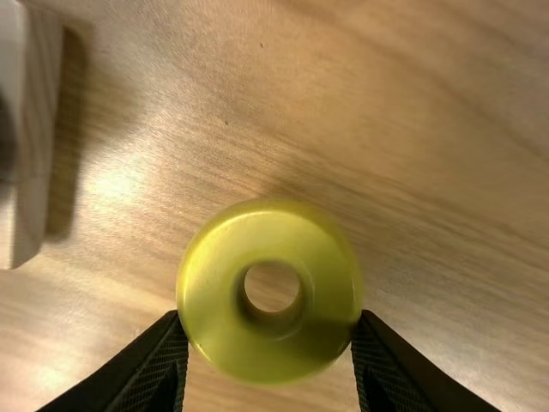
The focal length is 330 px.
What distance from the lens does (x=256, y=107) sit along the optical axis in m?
0.111

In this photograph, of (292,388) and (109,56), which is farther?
(292,388)

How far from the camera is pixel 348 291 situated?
8.4 centimetres

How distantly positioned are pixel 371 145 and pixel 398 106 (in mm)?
15

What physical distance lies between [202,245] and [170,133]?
5.0cm

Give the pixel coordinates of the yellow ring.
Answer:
(204,278)

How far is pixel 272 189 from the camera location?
119mm

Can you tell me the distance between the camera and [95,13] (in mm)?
104

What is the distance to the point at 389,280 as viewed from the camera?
0.420 ft

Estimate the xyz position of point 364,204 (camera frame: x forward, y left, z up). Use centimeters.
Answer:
(11.9, -3.4, 0.1)

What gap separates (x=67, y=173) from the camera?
0.121 metres

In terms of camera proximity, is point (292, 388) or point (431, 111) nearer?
point (431, 111)

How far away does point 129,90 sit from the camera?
11.1 cm

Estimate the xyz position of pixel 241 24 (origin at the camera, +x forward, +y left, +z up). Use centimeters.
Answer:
(10.3, 0.9, 5.7)

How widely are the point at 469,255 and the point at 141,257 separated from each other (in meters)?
0.125

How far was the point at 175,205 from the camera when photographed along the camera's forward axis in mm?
123

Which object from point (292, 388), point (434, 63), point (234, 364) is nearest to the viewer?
point (234, 364)

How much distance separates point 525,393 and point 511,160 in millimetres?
104
